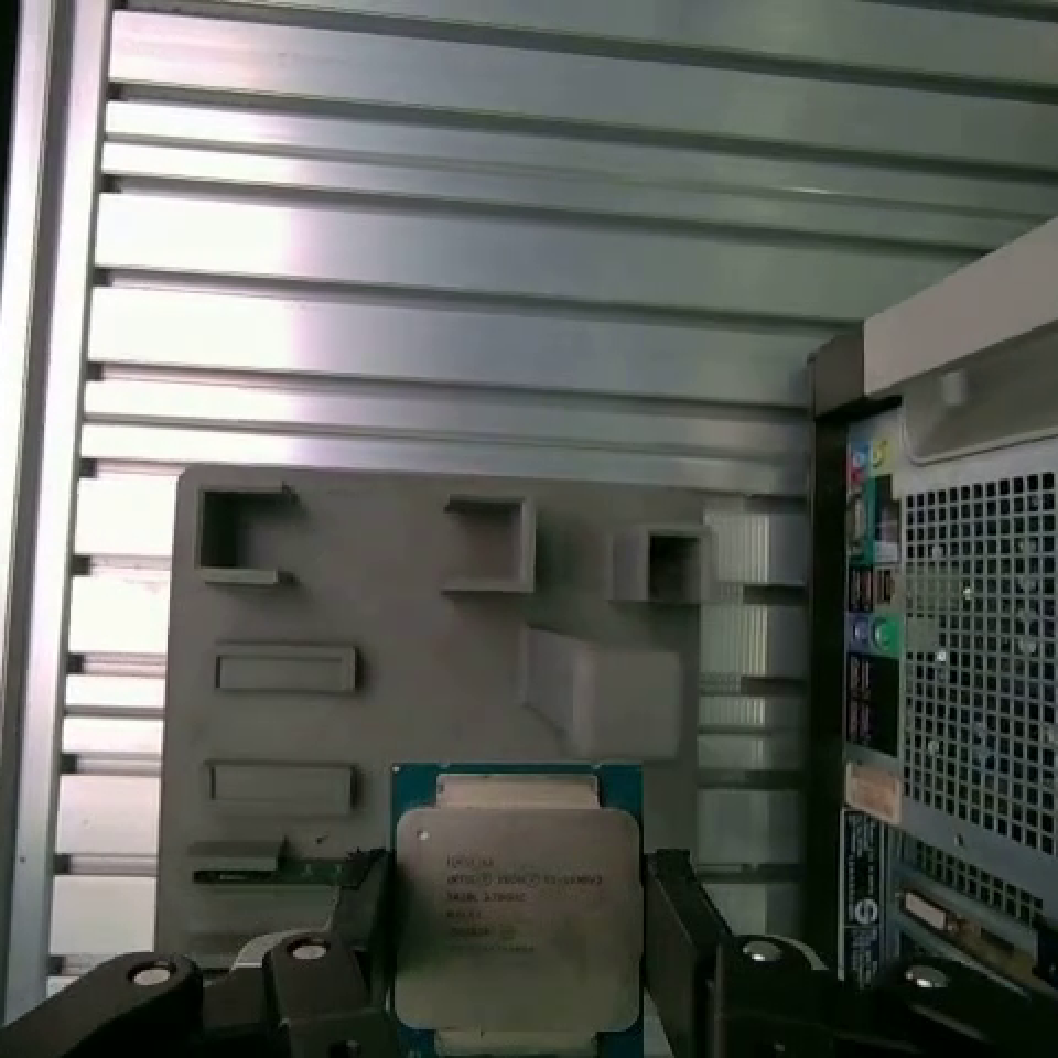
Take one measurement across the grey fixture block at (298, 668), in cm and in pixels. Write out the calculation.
Actual span ~ 5.3 cm
Opposite edges: (216, 666), (355, 670)
Span in the image = sqrt((355 - 216)**2 + (670 - 666)**2) = 139 px
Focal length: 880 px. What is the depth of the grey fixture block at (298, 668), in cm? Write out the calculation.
Depth = focal length * actual span / span in the image = 880 * 5.3 / 139 = 33.6 cm
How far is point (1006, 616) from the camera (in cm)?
26.5
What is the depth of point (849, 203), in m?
0.385
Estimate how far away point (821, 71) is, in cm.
38.9
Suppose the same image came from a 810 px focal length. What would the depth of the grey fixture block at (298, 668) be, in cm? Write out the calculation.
Depth = focal length * actual span / span in the image = 810 * 5.3 / 139 = 30.9 cm
